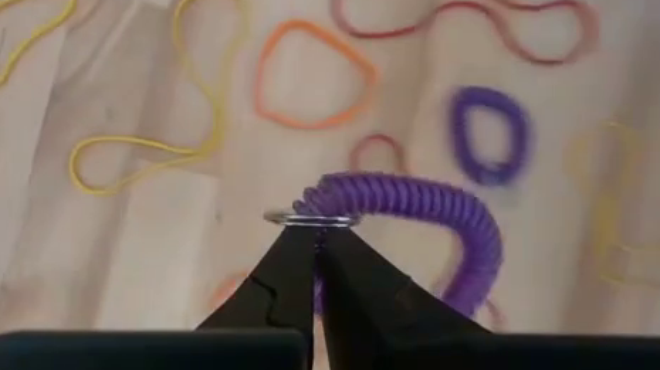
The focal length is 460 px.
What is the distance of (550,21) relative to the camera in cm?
26.6

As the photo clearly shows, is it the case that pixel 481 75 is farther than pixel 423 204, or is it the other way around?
pixel 481 75

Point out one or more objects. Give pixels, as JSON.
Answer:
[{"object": "small metal ring", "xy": [304, 220]}]

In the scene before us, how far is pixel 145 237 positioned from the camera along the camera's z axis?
22.8cm

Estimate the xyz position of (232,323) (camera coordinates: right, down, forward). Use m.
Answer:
(-0.013, 0.018, 0.061)

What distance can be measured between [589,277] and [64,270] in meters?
0.285

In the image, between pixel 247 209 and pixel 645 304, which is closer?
pixel 247 209

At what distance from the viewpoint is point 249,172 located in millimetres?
236

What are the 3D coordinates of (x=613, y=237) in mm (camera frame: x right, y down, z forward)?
(159, 29, 280)

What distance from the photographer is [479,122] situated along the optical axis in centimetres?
26.0

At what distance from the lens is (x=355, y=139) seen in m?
0.247

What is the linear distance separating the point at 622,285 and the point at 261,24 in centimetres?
24.9

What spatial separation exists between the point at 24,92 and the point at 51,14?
0.137 ft

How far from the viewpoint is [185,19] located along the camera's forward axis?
8.88 inches

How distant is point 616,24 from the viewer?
27.4cm

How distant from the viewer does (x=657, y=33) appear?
0.916 feet

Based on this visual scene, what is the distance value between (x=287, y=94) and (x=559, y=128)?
0.505 ft

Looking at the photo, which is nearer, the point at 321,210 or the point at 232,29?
the point at 321,210
